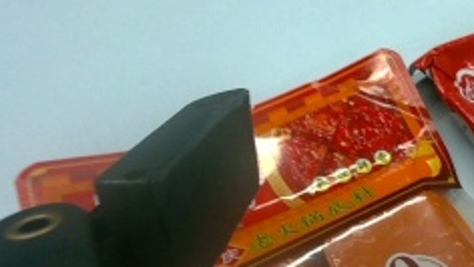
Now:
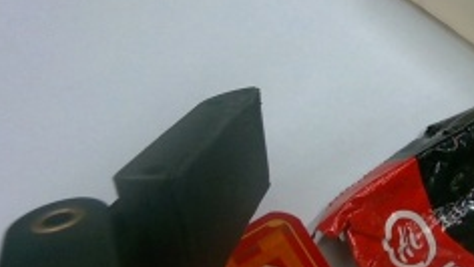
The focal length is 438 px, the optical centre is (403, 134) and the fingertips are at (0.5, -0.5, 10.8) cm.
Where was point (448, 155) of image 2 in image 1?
out of view
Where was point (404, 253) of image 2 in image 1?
[469, 95]
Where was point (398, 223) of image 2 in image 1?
[465, 76]
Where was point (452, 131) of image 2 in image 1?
out of view
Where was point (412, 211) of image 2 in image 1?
out of view
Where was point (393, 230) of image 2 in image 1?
[462, 79]
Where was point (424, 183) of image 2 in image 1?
out of view
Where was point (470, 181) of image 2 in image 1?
out of view
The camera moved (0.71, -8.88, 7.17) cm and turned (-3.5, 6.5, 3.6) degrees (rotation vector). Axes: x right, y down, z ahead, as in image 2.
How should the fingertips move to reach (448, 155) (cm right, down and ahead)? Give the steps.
Match in image 1: out of view, so can't triangulate
Depth by eye ≈ 19.9 cm
Right of the camera = (x - centre x) × depth / focal length = (448 - 403) × 19.9 / 438 = 2.0 cm
Down from the camera = (y - centre y) × depth / focal length = (155 - 134) × 19.9 / 438 = 1.0 cm
Offset = (right, down, depth) - fingertips = (2.0, 1.0, 19.9) - (0.5, -0.5, 10.8) = (1.5, 1.5, 9.1) cm
If I closed now, would that point be between the fingertips? no
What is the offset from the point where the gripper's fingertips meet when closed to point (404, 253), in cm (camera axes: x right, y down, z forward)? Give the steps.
Match in image 1: (469, 95)
Lens distortion: small
Corrected for the turn = (469, 95) rotated by (3.5, -6.5, -3.6) degrees = (416, 66)
Parallax in y = 66 - 253 = -187 px
Pixels from centre = 66 - 134 = -68 px
Depth = (focal length × move down - pixels from centre × move ahead) / parallax = (438 × (-8.88) - (-68) × 7.17) / (-187) = (-3889.44 - (-487.56)) / (-187) = -3401.88 / (-187) = 18.2 cm
Right of the camera = (x - centre x) × depth / focal length = (404 - 403) × 18.2 / 438 = 0.0 cm
Down from the camera = (y - centre y) × depth / focal length = (253 - 134) × 18.2 / 438 = 4.9 cm
Offset = (right, down, depth) - fingertips = (0.0, 4.9, 18.2) - (0.5, -0.5, 10.8) = (-0.5, 5.4, 7.4) cm
If I closed now, would that point be between the fingertips? no
